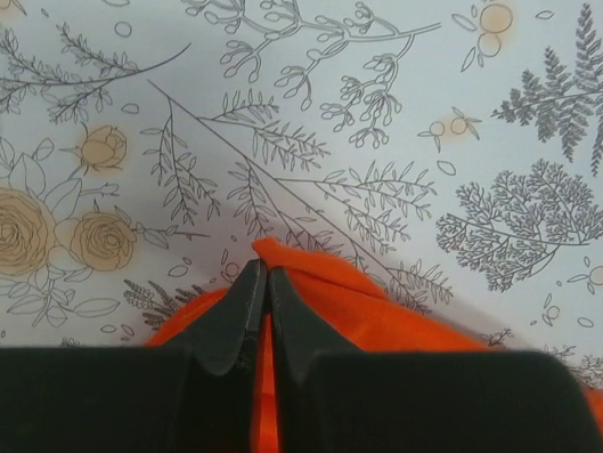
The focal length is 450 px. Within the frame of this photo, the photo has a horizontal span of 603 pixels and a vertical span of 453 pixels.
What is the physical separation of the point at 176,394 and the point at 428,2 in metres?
0.185

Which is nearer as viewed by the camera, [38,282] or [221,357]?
[221,357]

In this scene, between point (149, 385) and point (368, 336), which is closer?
point (149, 385)

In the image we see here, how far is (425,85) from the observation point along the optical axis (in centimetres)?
18.3

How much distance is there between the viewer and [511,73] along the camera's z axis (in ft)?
0.607

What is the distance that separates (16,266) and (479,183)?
202 millimetres

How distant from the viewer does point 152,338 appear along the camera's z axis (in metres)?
0.196

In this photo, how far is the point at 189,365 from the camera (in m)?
0.036

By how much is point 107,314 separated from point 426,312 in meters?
0.142

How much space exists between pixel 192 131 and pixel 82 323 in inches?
3.87

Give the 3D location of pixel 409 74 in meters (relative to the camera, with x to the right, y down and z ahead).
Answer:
(0.043, -0.061, 0.182)

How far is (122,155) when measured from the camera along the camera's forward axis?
178 mm

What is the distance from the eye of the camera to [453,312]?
0.676 feet

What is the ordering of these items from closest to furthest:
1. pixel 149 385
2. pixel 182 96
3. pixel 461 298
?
1. pixel 149 385
2. pixel 182 96
3. pixel 461 298

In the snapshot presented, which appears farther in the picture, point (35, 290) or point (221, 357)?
point (35, 290)

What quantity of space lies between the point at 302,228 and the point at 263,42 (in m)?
0.077

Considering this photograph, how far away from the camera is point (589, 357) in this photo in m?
0.217

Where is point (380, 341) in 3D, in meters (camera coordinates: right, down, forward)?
(0.032, 0.048, 0.189)

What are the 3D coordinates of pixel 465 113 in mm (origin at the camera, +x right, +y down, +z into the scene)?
(67, -46, 187)

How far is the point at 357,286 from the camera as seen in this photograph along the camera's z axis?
18.9 centimetres

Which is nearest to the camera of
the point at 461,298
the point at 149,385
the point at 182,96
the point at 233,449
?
the point at 149,385

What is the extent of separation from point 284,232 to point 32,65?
0.399ft

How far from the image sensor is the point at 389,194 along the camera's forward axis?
19.2 centimetres
